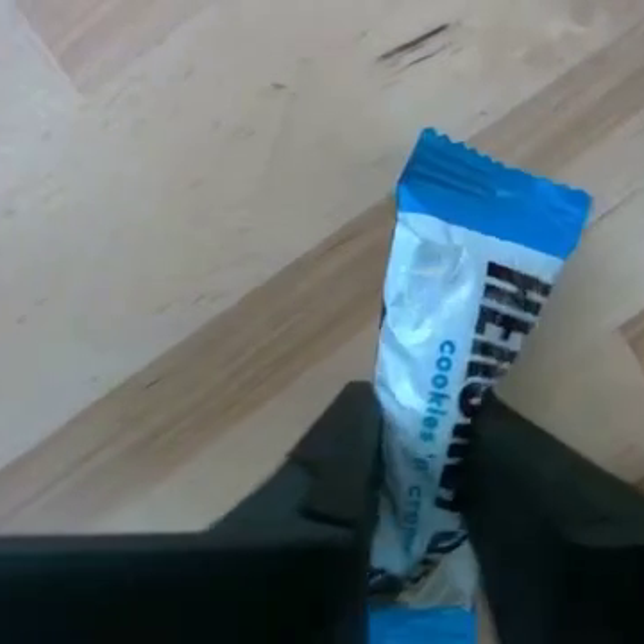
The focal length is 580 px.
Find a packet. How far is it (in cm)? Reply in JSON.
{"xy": [491, 222], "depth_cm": 7.8}
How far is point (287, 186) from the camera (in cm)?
9.3
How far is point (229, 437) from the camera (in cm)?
9.9
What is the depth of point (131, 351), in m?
0.096
